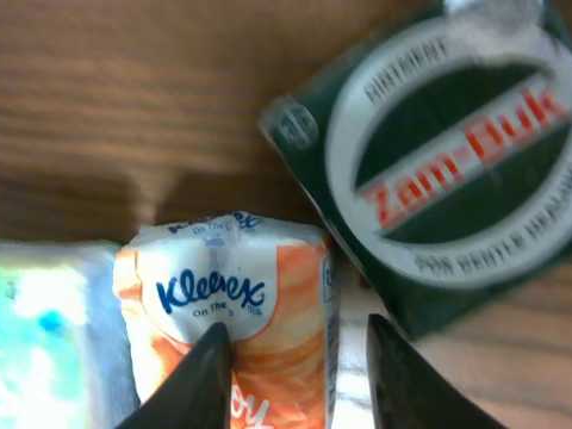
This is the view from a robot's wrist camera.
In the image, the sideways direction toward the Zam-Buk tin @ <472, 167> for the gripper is right.
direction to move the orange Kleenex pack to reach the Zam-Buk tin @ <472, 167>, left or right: right
